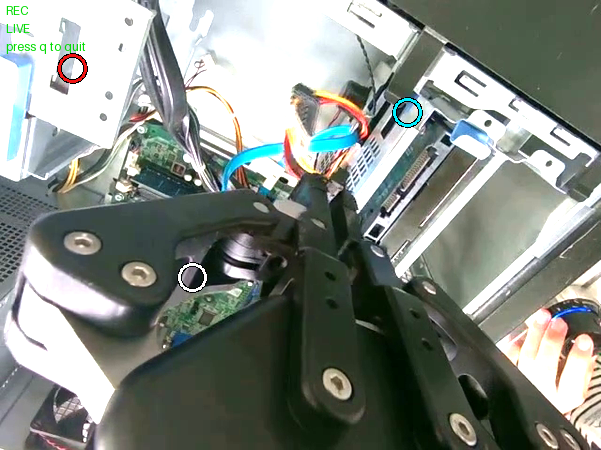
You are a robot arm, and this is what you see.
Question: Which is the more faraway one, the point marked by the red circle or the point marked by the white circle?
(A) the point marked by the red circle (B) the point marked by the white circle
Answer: (A) the point marked by the red circle

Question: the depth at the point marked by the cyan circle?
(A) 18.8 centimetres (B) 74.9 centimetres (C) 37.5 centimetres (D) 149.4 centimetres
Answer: (A) 18.8 centimetres

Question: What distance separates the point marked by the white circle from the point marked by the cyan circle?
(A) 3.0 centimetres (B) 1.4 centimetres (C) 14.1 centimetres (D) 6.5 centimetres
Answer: (C) 14.1 centimetres

